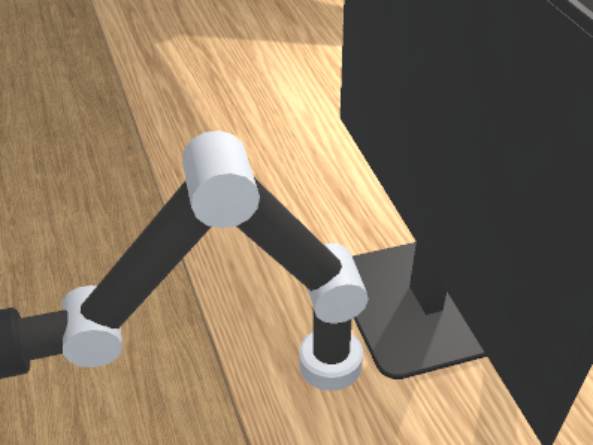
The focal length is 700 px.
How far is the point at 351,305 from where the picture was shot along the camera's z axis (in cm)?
74.0

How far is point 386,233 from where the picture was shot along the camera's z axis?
1.046 meters

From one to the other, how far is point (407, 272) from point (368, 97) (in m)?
0.241

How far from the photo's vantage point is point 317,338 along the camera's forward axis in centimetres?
79.8

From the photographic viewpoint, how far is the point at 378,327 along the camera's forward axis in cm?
89.3

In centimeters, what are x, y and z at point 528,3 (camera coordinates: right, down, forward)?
(17.8, -16.6, 55.6)

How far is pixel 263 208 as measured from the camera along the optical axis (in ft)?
2.122

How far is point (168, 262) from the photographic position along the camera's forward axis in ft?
2.187

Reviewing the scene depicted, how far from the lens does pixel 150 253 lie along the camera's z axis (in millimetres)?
661

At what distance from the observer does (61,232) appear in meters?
2.168

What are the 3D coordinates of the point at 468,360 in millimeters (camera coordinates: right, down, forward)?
(216, 174, 857)

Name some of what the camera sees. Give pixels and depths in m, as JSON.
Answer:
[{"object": "monitor", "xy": [496, 148], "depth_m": 0.638}]

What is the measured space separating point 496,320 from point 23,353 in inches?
19.02
